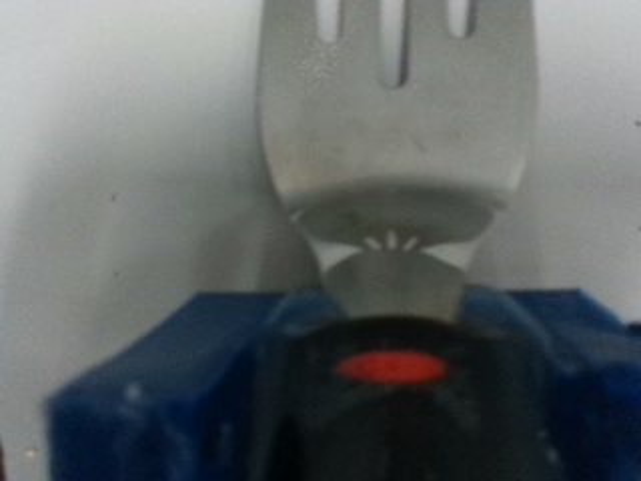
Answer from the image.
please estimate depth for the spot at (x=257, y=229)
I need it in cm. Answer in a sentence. The spot at (x=257, y=229) lies at roughly 9.3 cm from the camera.
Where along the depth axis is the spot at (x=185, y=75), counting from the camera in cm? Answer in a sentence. By my estimate, the spot at (x=185, y=75) is 9.9 cm from the camera.
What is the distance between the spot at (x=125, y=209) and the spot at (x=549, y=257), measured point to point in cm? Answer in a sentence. The distance from the spot at (x=125, y=209) to the spot at (x=549, y=257) is 6.5 cm.
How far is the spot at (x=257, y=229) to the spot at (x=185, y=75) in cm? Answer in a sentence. The spot at (x=257, y=229) and the spot at (x=185, y=75) are 2.9 cm apart.
